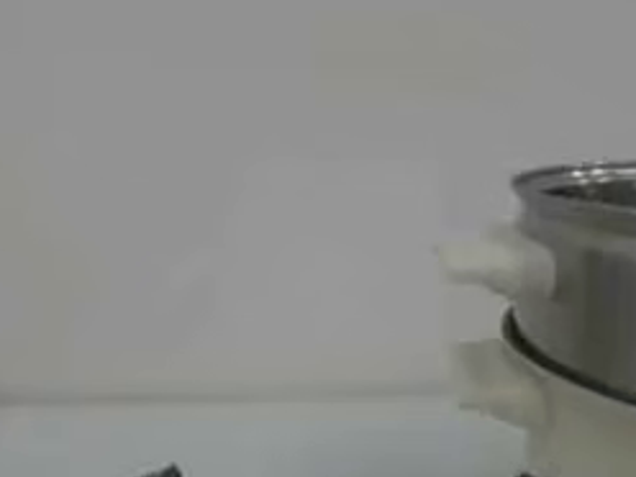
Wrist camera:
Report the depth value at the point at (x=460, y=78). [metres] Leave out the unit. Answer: 0.680
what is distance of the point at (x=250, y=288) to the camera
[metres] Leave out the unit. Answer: 0.703
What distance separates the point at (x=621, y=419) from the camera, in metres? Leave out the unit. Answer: 0.319
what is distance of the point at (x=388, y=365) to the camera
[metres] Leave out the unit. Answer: 0.711
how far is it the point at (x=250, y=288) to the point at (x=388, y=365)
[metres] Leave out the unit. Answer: 0.133
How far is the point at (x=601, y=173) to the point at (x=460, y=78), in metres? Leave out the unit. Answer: 0.229
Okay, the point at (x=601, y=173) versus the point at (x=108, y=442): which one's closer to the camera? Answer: point at (x=601, y=173)
